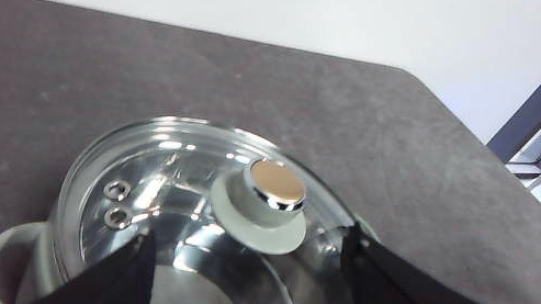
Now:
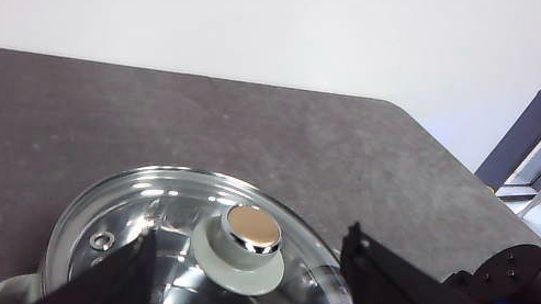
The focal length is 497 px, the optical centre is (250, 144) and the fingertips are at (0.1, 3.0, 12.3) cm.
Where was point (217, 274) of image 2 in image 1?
[236, 231]
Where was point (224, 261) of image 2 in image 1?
[244, 217]
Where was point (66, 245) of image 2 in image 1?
[78, 193]
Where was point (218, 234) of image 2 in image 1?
[238, 190]
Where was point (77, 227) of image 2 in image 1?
[90, 175]
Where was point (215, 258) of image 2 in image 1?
[235, 214]
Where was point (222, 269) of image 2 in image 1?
[241, 225]
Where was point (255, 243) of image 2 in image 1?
[279, 199]
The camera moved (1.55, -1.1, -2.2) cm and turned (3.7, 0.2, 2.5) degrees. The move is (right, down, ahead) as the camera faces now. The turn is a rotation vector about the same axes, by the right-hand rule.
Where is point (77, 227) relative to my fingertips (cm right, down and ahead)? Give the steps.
Match in image 1: (90, 175)
Lens distortion: small
With the camera's turn undone = (90, 175) rotated by (-3.7, -0.2, -2.5) degrees = (89, 215)
Shift in x = 89 - 77 = 12 px
Pixels from centre = 89 - 250 = -161 px
Depth = (focal length * move right - pixels from centre * move ahead) / shift = (497 * 1.55 - (-161) * (-2.2)) / 12 = (770.35 - 354.2) / 12 = 416.15 / 12 = 34.7 cm
Right of the camera = (x - centre x) * depth / focal length = (77 - 250) * 34.7 / 497 = -12.1 cm
Down from the camera = (y - centre y) * depth / focal length = (227 - 144) * 34.7 / 497 = 5.8 cm
From the fingertips = (right, down, depth) - fingertips = (-12.1, 5.8, 34.7) - (0.1, 3.0, 12.3) = (-12.2, 2.8, 22.4) cm
Between the fingers? no
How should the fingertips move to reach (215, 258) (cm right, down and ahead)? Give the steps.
Match in image 1: (235, 214)
Lens distortion: small
With the camera's turn undone = (235, 214) rotated by (-3.7, -0.2, -2.5) degrees = (237, 248)
Shift in x = 237 - 215 = 22 px
Pixels from centre = 237 - 250 = -13 px
Depth = (focal length * move right - pixels from centre * move ahead) / shift = (497 * 1.55 - (-13) * (-2.2)) / 22 = (770.35 - 28.6) / 22 = 741.75 / 22 = 33.7 cm
Right of the camera = (x - centre x) * depth / focal length = (215 - 250) * 33.7 / 497 = -2.4 cm
Down from the camera = (y - centre y) * depth / focal length = (258 - 144) * 33.7 / 497 = 7.7 cm
From the fingertips = (right, down, depth) - fingertips = (-2.4, 7.7, 33.7) - (0.1, 3.0, 12.3) = (-2.5, 4.7, 21.4) cm
Between the fingers? no
